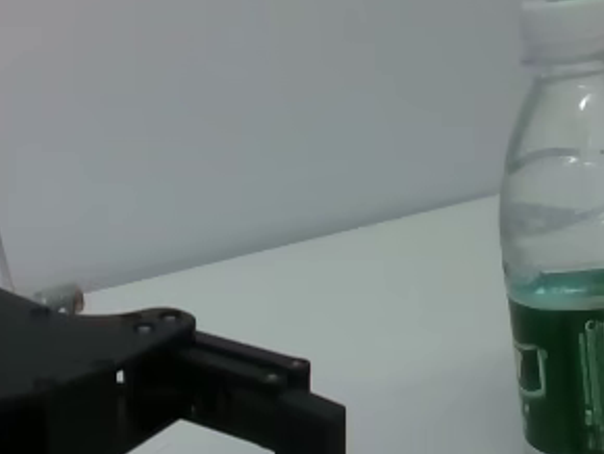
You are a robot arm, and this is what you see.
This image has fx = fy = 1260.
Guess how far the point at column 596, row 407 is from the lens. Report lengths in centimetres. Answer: 40.1 centimetres.
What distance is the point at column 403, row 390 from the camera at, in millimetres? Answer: 572 millimetres.
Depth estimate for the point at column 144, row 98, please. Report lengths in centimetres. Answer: 81.2 centimetres.
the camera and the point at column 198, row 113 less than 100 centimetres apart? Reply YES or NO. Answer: YES.
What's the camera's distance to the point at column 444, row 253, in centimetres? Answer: 77.8 centimetres.
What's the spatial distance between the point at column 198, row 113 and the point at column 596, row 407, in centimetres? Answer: 47.1 centimetres.
